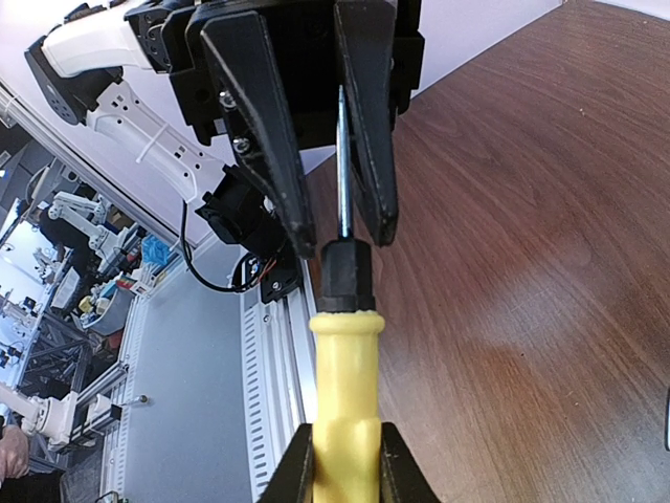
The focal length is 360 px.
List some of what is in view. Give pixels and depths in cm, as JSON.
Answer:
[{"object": "screwdriver", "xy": [345, 368], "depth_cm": 7.8}]

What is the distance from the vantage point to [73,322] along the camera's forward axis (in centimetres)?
273.9

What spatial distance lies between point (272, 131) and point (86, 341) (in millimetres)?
3769

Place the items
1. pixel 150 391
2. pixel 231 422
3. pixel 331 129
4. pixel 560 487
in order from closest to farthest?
pixel 331 129 < pixel 560 487 < pixel 231 422 < pixel 150 391

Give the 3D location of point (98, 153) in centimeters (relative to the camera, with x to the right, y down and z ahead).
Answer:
(-47.9, -19.0, 57.6)

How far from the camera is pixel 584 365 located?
215 millimetres

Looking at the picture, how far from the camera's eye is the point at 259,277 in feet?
1.670

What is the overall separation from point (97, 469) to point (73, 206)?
37.30 inches

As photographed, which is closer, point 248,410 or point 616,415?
point 616,415

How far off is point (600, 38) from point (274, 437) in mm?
717

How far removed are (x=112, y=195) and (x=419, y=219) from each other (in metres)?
0.605

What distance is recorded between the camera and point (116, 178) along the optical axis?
0.617 metres

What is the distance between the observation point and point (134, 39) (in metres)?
0.202

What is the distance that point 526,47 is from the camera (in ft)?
1.567

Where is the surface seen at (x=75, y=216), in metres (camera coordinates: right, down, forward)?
(-0.978, -0.121, 1.061)

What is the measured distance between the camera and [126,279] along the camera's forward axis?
775 millimetres

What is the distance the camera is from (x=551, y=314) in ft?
0.836

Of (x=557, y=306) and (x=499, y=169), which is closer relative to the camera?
(x=557, y=306)
